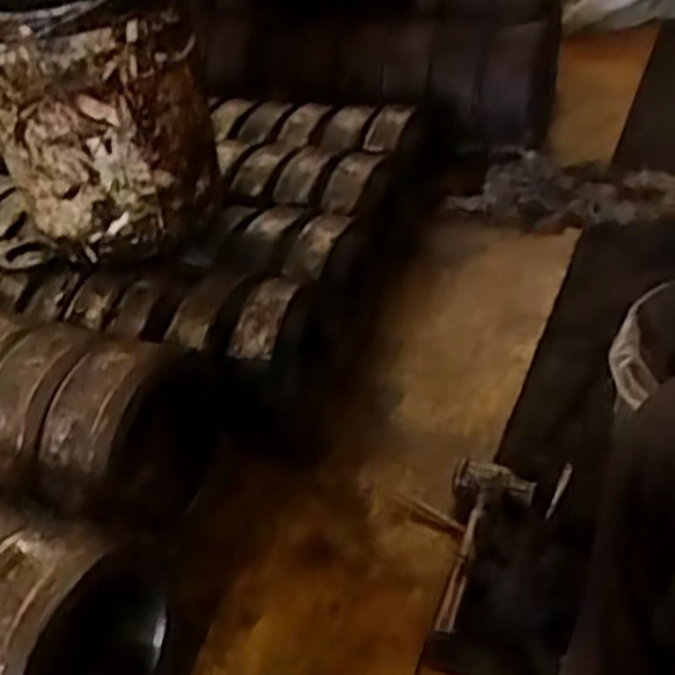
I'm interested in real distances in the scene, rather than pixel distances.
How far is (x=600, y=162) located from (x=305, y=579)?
973 mm

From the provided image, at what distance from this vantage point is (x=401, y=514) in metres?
1.05

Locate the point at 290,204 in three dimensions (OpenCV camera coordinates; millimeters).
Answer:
(-72, -202, 1333)

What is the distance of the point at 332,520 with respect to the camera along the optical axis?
3.664ft

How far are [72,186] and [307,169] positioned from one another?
0.42 metres

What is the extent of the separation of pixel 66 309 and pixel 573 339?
69.9cm

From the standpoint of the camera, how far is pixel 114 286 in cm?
116.4

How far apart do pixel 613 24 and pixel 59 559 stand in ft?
6.14

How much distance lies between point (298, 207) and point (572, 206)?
509 mm

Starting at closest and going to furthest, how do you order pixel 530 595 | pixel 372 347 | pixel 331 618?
1. pixel 530 595
2. pixel 331 618
3. pixel 372 347

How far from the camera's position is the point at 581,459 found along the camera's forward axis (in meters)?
1.11

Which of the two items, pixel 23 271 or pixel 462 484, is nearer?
pixel 462 484

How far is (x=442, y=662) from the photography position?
0.88m

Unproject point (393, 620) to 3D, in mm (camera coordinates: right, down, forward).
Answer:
(62, 315, 994)

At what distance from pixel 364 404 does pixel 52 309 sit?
43.8cm

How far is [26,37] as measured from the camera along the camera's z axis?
934 millimetres

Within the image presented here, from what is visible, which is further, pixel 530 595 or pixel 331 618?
pixel 331 618

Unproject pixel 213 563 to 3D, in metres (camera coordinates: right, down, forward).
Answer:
(-0.143, 0.259, 1.015)

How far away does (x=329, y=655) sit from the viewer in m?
0.88

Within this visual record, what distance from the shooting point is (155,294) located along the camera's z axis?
3.685 feet

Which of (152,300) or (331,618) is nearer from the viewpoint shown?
(331,618)

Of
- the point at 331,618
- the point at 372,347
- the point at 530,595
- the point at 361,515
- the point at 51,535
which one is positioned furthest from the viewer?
the point at 372,347

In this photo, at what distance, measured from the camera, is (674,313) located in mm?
994
